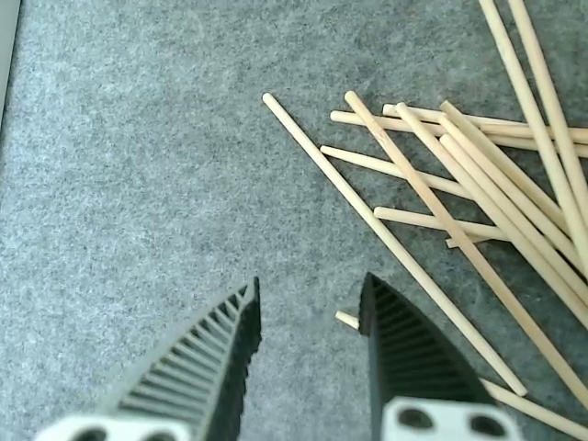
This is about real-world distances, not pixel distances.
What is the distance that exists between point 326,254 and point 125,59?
0.183 m

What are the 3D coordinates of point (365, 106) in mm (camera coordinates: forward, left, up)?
(221, -39, 61)

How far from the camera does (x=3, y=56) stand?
0.286 metres

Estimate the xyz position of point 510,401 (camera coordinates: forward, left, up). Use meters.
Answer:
(0.184, -0.096, -0.079)

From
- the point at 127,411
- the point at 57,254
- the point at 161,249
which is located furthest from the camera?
the point at 57,254

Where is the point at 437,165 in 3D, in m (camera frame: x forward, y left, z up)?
(0.208, -0.073, 0.028)

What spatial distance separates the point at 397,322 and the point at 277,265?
12.1cm

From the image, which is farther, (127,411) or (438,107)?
(438,107)

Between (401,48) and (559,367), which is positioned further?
(401,48)

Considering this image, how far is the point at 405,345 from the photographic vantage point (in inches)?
3.89

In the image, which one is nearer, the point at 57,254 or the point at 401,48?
the point at 401,48

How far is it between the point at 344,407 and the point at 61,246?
0.646 ft

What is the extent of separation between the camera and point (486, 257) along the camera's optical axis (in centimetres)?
19.6

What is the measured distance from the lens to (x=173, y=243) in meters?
0.242

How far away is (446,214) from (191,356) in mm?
147

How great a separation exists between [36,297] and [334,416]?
0.198m

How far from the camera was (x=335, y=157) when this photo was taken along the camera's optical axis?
0.222 m

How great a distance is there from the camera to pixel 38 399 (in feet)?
0.832

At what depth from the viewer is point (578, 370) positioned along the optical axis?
0.181 metres

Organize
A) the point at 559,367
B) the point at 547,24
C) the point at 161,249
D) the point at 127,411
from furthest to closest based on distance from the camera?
the point at 161,249 > the point at 547,24 > the point at 559,367 > the point at 127,411

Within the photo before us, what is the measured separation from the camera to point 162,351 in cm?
9.8

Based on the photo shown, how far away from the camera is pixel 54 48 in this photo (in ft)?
0.937

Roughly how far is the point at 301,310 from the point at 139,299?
0.098 m
